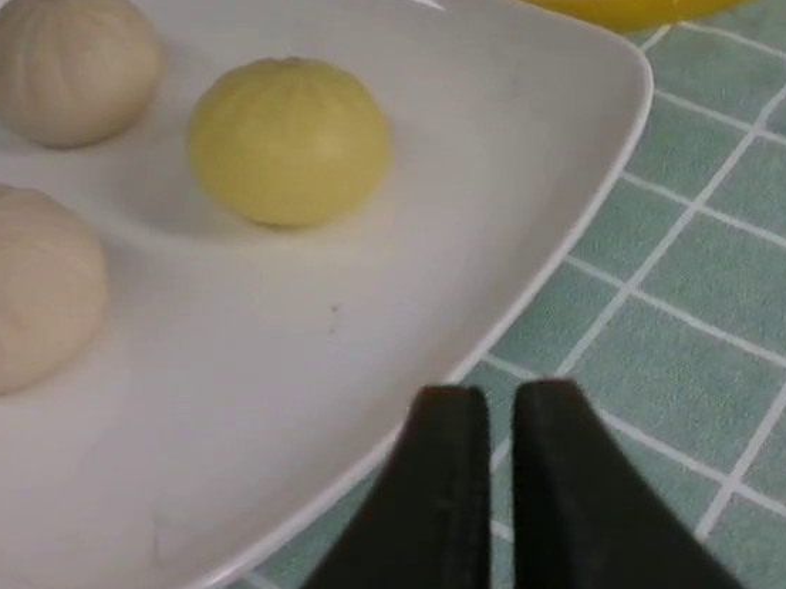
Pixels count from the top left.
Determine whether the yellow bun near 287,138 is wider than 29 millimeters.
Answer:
Yep.
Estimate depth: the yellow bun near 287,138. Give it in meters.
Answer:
About 0.336 meters.
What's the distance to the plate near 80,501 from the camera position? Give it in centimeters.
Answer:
About 29.5 centimeters.
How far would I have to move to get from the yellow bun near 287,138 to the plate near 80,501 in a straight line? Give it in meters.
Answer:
About 0.102 meters.
